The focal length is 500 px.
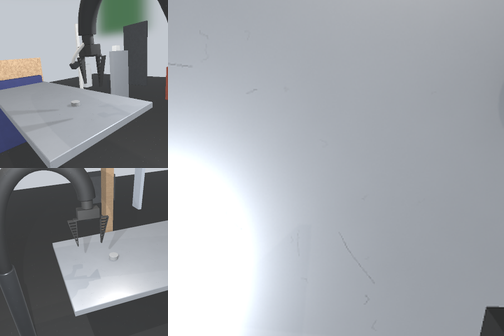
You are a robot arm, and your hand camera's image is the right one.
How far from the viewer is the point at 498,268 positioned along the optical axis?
0.245 meters

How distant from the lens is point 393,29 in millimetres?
198

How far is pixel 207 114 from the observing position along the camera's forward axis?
0.202m

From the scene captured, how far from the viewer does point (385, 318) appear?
25.0 centimetres

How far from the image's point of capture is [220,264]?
0.752 ft

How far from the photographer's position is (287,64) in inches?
7.81

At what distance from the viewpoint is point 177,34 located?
0.622 feet

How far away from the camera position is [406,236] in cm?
23.3

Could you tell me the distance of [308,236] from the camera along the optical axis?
0.748 feet
